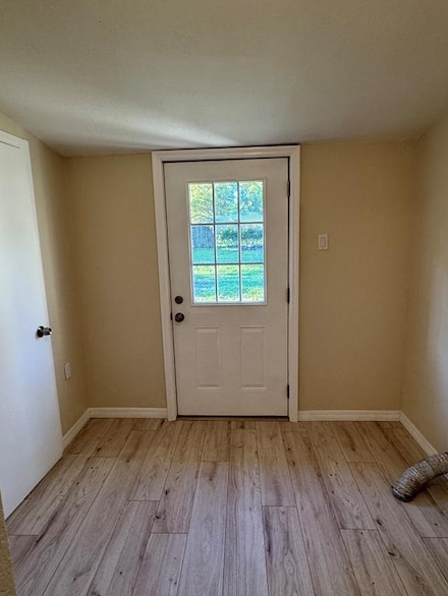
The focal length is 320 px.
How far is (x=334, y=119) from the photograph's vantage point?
72.6 inches

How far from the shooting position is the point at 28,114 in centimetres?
174

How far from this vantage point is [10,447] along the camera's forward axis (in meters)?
1.73

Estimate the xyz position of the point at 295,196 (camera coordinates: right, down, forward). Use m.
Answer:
(0.50, -0.71, 2.20)

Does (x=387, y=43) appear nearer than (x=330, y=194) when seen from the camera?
Yes

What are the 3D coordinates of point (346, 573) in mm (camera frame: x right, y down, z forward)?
(508, 1138, 1363)

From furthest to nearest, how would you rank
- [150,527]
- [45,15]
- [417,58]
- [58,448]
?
[58,448] → [150,527] → [417,58] → [45,15]

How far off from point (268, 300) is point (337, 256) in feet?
1.92

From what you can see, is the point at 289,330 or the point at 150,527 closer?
the point at 150,527

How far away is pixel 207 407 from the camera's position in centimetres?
255

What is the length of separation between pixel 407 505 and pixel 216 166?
231cm

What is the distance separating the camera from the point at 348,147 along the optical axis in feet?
7.11

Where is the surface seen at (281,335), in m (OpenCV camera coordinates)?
(0.43, 0.27, 2.41)

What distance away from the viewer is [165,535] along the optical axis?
1.56 meters

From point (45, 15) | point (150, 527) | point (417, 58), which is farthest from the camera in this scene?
point (150, 527)

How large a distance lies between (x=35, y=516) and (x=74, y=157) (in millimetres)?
2244

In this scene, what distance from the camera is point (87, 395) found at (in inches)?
102

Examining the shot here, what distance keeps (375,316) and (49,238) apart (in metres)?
2.35

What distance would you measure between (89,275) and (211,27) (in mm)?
1824

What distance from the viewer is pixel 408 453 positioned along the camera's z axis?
2.10 m

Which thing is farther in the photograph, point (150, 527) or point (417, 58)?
point (150, 527)

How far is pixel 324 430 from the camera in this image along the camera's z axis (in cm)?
237

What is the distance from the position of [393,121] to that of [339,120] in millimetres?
329
